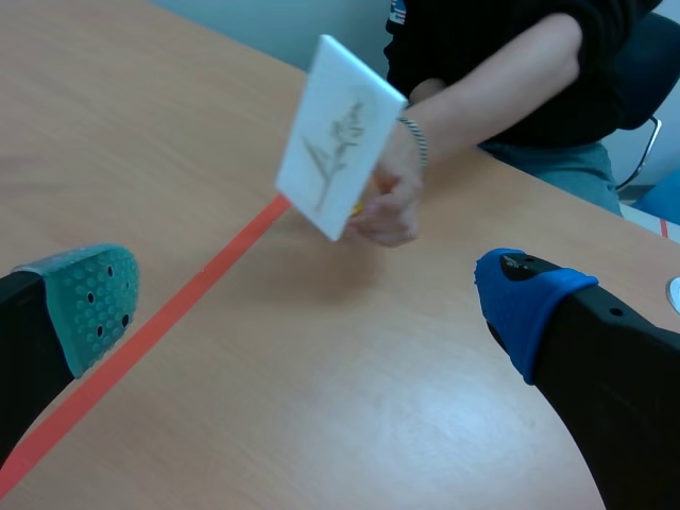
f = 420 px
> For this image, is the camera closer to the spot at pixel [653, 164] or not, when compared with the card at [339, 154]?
no
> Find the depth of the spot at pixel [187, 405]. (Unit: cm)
The spot at pixel [187, 405] sits about 32.1 centimetres away.
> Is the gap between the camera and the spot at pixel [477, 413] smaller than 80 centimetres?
yes
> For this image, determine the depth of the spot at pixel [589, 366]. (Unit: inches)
Around 3.1 inches.
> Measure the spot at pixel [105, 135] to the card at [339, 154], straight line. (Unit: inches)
That's roughly 13.5 inches.
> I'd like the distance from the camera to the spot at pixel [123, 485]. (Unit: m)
Roughly 0.282 metres from the viewpoint.
